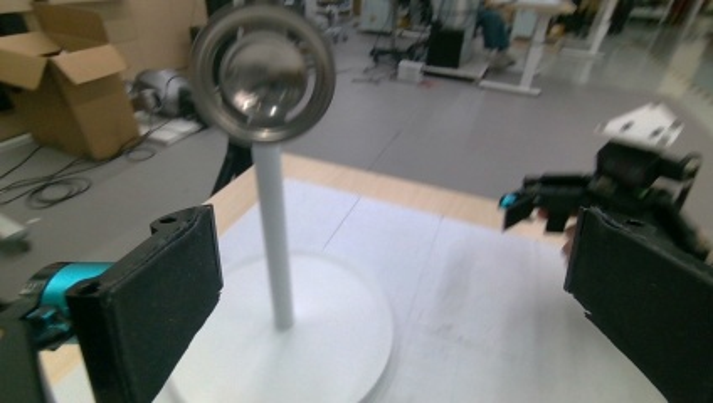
Question: pixel (543, 62) further than 2.8 m from cam
True or false?
Answer: True.

Question: dist pixel (0, 177) to pixel (157, 135)? In m, please. Leave out the unit.
Answer: 0.68

Question: Pixel (42, 170) — depth? In m, please. Leave out the unit.
Answer: 1.71

Question: What is the depth value of pixel (157, 135)? In m, please. Leave out the unit.
Answer: 2.00

Question: What is the Euclidean distance between pixel (559, 141) and pixel (219, 101)? In m, please. Leave out the unit.
Answer: 2.44

Question: What's the distance between pixel (543, 62) and pixel (402, 56)? In m, please. Leave out the unit.
Answer: 1.69

Question: How much distance separates the camera from pixel (219, 101)? In m, please. Leave out the unit.
Answer: 0.21

Question: between pixel (559, 141) and pixel (402, 56) which is further from camera
Answer: pixel (402, 56)

